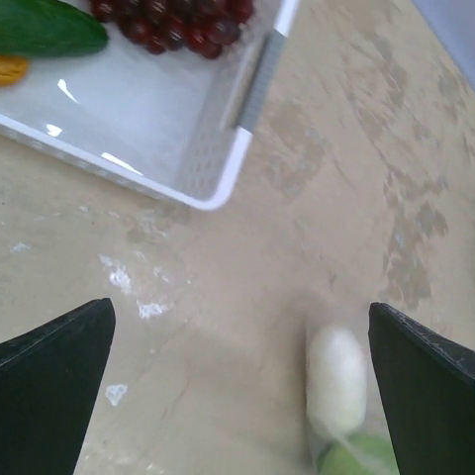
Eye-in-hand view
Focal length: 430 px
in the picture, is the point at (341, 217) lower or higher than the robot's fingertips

The point at (341, 217) is higher in the picture.

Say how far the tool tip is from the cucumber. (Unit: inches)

Around 9.1 inches to the cucumber.

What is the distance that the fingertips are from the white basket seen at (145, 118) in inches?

Something like 9.6 inches.

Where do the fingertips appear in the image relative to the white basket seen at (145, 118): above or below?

In the image, the fingertips are below the white basket seen at (145, 118).

